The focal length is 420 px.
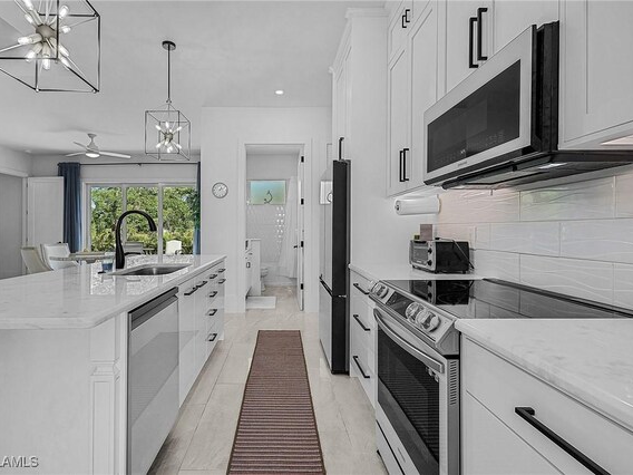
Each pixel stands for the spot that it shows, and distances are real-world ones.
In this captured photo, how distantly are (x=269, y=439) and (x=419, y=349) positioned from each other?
1.21 metres

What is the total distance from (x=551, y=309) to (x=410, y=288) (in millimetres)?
585

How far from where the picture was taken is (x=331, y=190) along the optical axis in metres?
3.22

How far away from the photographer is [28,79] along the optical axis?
173 inches

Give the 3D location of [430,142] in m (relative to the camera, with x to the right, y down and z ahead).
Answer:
(0.54, -0.45, 1.99)

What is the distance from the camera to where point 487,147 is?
57.3 inches

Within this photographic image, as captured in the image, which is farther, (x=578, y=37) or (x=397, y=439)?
(x=397, y=439)

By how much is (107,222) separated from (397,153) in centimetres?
837

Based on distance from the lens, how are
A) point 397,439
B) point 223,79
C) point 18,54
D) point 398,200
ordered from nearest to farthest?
point 397,439 → point 398,200 → point 18,54 → point 223,79

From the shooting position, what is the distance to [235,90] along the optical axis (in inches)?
197

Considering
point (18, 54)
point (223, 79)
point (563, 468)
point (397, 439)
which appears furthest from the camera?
point (223, 79)

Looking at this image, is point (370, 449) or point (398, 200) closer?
point (370, 449)

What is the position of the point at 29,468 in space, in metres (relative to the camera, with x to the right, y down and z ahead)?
(-0.94, 0.75, 1.36)

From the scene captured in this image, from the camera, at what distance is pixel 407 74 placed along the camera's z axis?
256cm

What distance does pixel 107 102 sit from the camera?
18.2 ft

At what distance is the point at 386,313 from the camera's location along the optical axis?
1748 mm

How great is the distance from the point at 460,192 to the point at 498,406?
1.70 m

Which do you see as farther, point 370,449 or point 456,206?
point 456,206

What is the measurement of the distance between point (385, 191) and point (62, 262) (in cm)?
542

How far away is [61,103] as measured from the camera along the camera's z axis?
556 centimetres

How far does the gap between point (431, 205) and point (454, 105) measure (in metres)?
1.09

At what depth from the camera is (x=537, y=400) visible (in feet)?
2.64

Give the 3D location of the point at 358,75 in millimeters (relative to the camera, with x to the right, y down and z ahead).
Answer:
(320, -1238, 3185)
